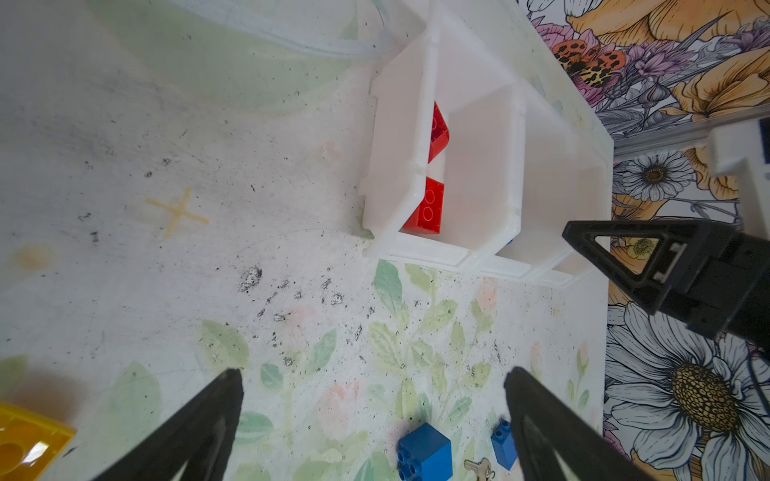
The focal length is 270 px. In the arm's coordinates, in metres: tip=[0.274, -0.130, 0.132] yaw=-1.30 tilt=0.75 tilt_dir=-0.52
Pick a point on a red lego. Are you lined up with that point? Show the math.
Red lego: at (423, 223)
Going straight down, the gripper lands at: (282, 312)
Gap right in the picture ~ 0.123 m
Gap up in the picture ~ 0.065 m
Picture right, in the arm's axes = (cos(yaw), sin(yaw)) = (cos(-1.30), sin(-1.30)) = (0.267, -0.964)
Picture up, in the arm's axes = (-sin(yaw), cos(yaw)) = (0.964, 0.267)
Move = gap right * picture right + gap up * picture up = 0.123 * (0.267, -0.964) + 0.065 * (0.964, 0.267) = (0.096, -0.101) m
Target = tip + move = (0.274, -0.130) + (0.096, -0.101) = (0.370, -0.231) m
Length of the move = sqrt(0.096**2 + (-0.101)**2) = 0.139 m
Lined up (within 0.02 m)? 0.139 >= 0.02, so no
